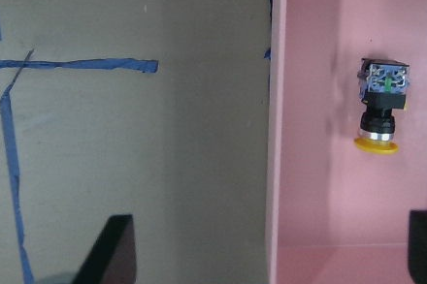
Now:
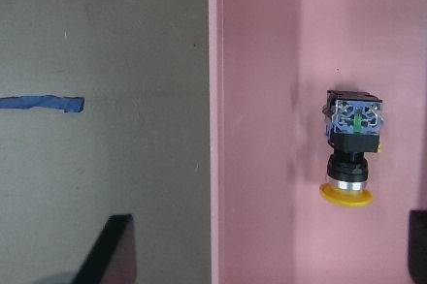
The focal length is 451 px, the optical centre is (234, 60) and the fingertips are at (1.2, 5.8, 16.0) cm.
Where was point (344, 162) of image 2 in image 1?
[376, 117]
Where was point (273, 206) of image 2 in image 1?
[312, 157]
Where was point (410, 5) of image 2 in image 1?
out of view
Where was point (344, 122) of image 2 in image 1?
[376, 83]
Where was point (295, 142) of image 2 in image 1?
[333, 103]
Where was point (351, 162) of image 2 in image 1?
[381, 117]
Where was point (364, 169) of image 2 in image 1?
[392, 123]
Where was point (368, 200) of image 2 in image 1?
[394, 150]
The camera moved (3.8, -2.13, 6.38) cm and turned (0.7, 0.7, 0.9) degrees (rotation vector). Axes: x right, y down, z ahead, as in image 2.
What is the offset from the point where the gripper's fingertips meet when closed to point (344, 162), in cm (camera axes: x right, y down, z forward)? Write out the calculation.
Same point in image 1: (376, 117)
Lens distortion: small
With the camera's turn undone = (376, 117) rotated by (-0.7, -0.7, -0.9) degrees = (371, 120)
Shift in y = 120 - 162 = -42 px
Pixels from centre = 120 - 60 = 60 px
Depth = (focal length * move down - pixels from centre * move ahead) / shift = (451 * (-2.13) - 60 * 6.38) / (-42) = (-960.63 - 382.8) / (-42) = -1343.43 / (-42) = 32.0 cm
Right of the camera = (x - centre x) * depth / focal length = (344 - 234) * 32.0 / 451 = 7.8 cm
Down from the camera = (y - centre y) * depth / focal length = (162 - 60) * 32.0 / 451 = 7.2 cm
Offset = (right, down, depth) - fingertips = (7.8, 7.2, 32.0) - (1.2, 5.8, 16.0) = (6.6, 1.4, 16.0) cm
Between the fingers? no
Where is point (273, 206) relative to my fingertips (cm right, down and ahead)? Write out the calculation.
Same point in image 1: (312, 157)
Lens distortion: small
With the camera's turn undone = (312, 157) rotated by (-0.7, -0.7, -0.9) degrees = (308, 161)
Shift in y = 161 - 206 = -45 px
Pixels from centre = 161 - 60 = 101 px
Depth = (focal length * move down - pixels from centre * move ahead) / shift = (451 * (-2.13) - 101 * 6.38) / (-45) = (-960.63 - 644.38) / (-45) = -1605.01 / (-45) = 35.7 cm
Right of the camera = (x - centre x) * depth / focal length = (273 - 234) * 35.7 / 451 = 3.1 cm
Down from the camera = (y - centre y) * depth / focal length = (206 - 60) * 35.7 / 451 = 11.6 cm
Offset = (right, down, depth) - fingertips = (3.1, 11.6, 35.7) - (1.2, 5.8, 16.0) = (1.9, 5.8, 19.7) cm
Between the fingers? no
